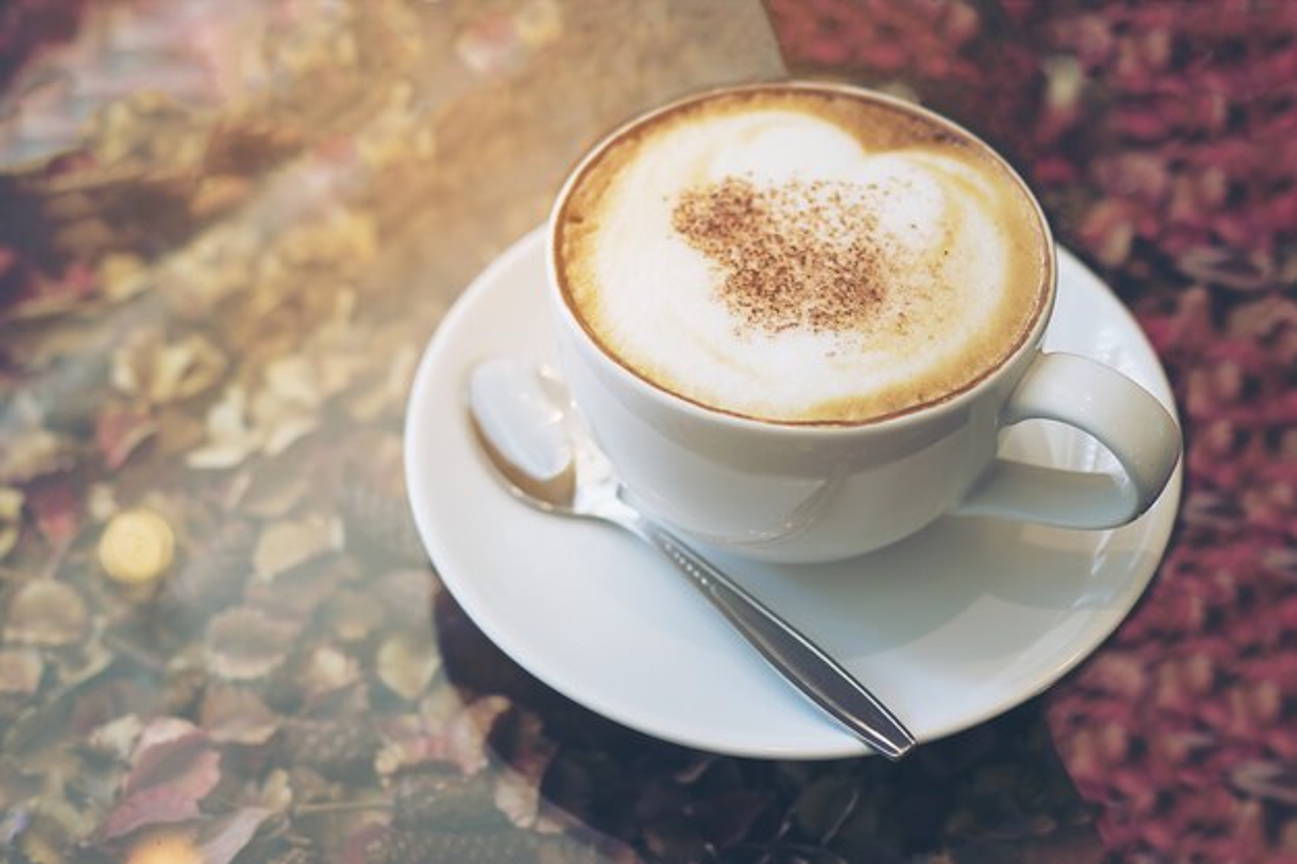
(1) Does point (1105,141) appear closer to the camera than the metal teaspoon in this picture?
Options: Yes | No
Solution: No
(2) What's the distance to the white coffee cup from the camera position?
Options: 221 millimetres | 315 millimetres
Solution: 315 millimetres
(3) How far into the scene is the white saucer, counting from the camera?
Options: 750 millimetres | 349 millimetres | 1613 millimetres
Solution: 349 millimetres
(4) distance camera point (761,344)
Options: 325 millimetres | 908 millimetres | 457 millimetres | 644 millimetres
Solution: 325 millimetres
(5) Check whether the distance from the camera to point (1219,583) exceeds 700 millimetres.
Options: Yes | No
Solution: No
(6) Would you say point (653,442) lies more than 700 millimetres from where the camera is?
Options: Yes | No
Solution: No
